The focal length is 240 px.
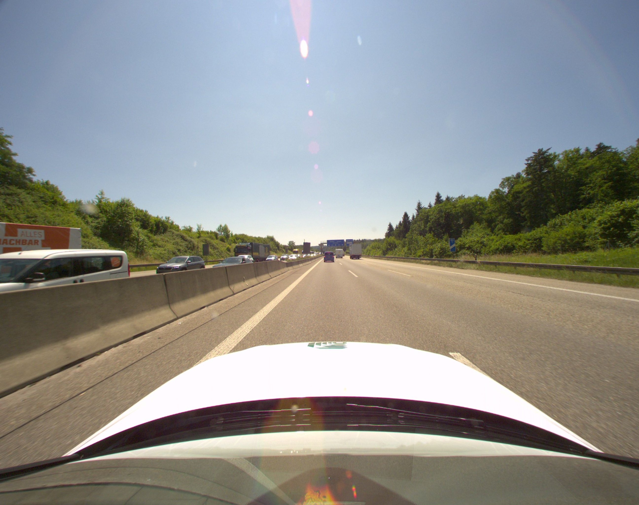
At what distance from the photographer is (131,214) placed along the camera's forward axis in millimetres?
34281

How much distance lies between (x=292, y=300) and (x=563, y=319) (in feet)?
22.7

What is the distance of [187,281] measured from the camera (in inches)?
264

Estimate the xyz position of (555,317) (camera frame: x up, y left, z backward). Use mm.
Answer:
(-1497, -5287, -5469)

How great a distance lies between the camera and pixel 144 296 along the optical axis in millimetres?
5128

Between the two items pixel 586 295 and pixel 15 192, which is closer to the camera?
pixel 586 295

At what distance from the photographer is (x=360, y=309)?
6.57m

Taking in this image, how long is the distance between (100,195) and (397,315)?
4697 cm

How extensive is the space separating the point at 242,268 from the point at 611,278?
1652 cm

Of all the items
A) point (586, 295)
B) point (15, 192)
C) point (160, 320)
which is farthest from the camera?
point (15, 192)

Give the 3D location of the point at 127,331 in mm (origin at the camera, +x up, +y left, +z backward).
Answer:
(-1482, 3674, -4458)

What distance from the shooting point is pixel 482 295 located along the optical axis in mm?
8416

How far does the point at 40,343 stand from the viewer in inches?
126

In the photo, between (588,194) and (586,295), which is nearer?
(586,295)

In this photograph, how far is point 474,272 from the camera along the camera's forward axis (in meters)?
17.7

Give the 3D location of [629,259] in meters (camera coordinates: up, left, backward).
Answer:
(-0.46, -17.23, -13.47)

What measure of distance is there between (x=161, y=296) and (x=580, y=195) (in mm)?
91634

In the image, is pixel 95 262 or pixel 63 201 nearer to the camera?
pixel 95 262

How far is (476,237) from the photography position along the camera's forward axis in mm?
42554

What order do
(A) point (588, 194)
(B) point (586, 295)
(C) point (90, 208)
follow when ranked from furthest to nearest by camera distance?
(A) point (588, 194)
(C) point (90, 208)
(B) point (586, 295)

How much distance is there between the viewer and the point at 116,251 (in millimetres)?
8129

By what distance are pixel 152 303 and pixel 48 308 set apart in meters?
1.96

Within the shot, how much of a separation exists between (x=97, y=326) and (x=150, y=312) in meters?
1.14
